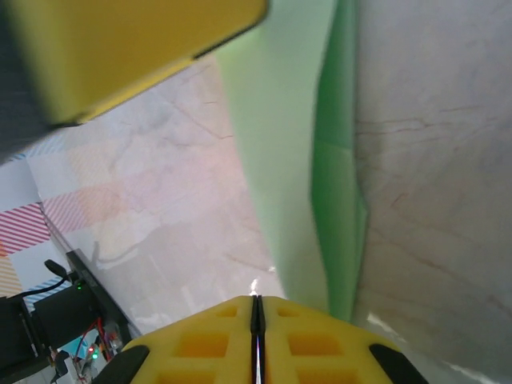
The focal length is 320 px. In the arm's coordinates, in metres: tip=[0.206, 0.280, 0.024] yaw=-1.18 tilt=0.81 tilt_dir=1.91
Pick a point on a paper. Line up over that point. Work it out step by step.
Paper: pixel (280, 160)
Going straight down, the gripper lands at: (291, 287)
Error right in the picture ≈ -0.006 m
Error up in the picture ≈ 0.041 m
Picture right, in the arm's axes = (cos(yaw), sin(yaw)) = (cos(-1.18), sin(-1.18)) = (0.381, -0.925)
Picture up, in the arm's axes = (-sin(yaw), cos(yaw)) = (0.925, 0.381)
Move = error right · picture right + error up · picture up = -0.006 · (0.381, -0.925) + 0.041 · (0.925, 0.381) = (0.036, 0.021) m
New position = tip + move = (0.206, 0.280) + (0.036, 0.021) = (0.242, 0.301) m
Distance to move = √(0.036² + 0.021²) = 0.042 m
Already lined up (within 0.02 m)? 0.042 ≥ 0.02, so no
